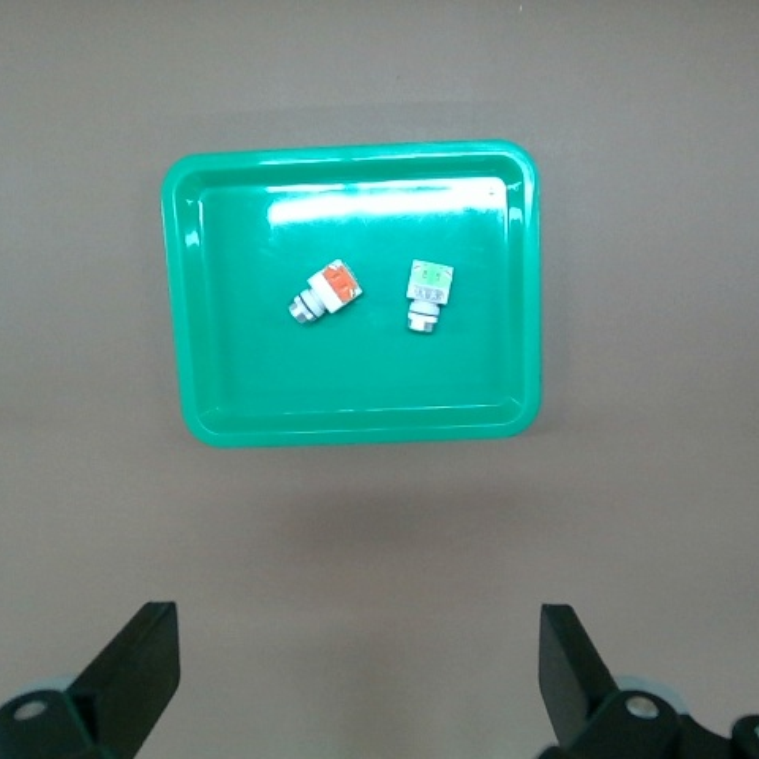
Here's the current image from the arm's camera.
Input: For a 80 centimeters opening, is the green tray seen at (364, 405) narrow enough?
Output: Yes.
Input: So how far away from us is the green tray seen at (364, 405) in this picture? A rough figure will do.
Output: Somewhere near 59 centimeters.
